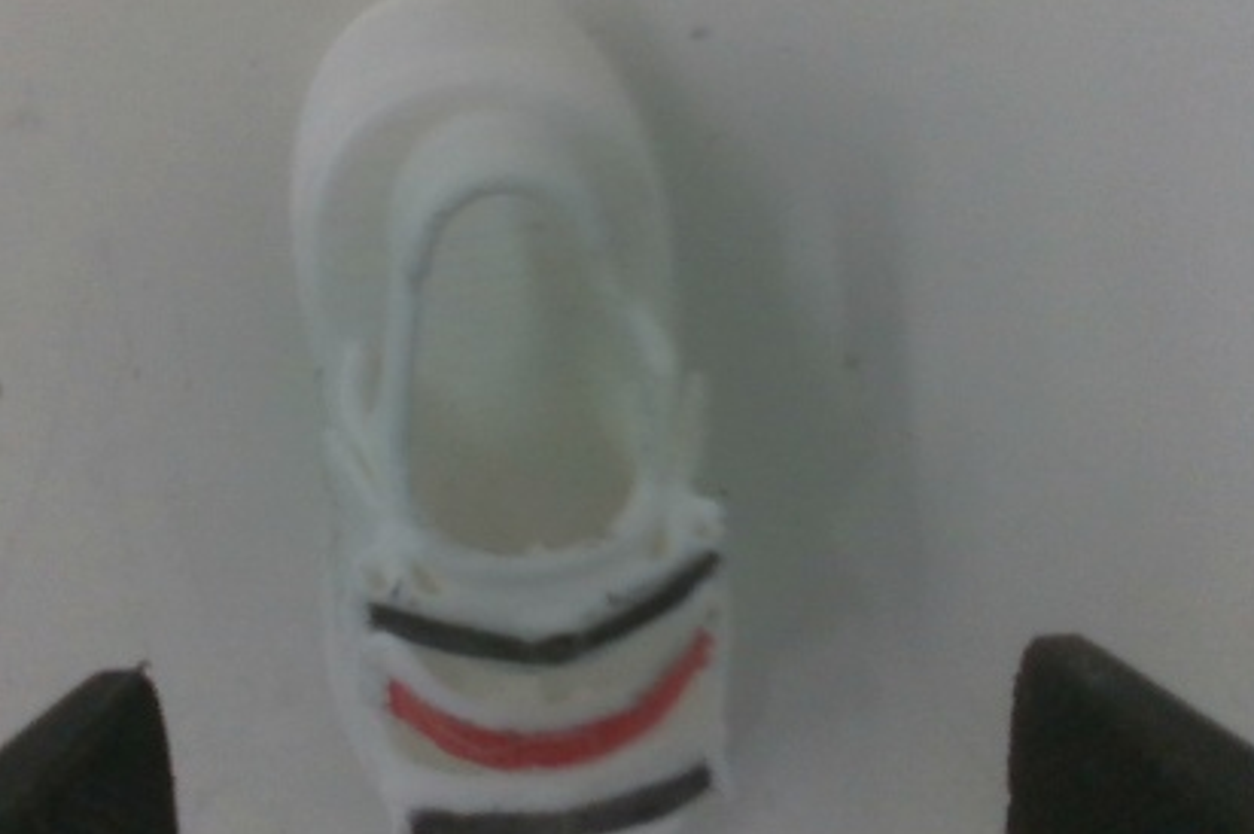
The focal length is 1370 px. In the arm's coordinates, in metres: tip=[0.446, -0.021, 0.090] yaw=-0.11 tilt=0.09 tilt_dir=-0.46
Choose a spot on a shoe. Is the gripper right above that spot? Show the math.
Shoe: pixel (528, 592)
Going straight down, the gripper lands at: (545, 410)
Gap right in the picture ≈ -0.004 m
Gap up in the picture ≈ -0.016 m
Picture right, in the arm's axes = (cos(yaw), sin(yaw)) = (cos(-0.11), sin(-0.11)) = (0.994, -0.110)
Picture up, in the arm's axes = (-sin(yaw), cos(yaw)) = (0.110, 0.994)
Move = gap right × picture right + gap up × picture up = -0.004 × (0.994, -0.110) + (-0.016) × (0.110, 0.994) = (-0.006, -0.015) m
New position = tip + move = (0.446, -0.021) + (-0.006, -0.015) = (0.440, -0.036) m
Distance to move = √((-0.006)² + (-0.015)²) = 0.016 m
Lined up (within 0.02 m)? 0.016 < 0.02, so yes
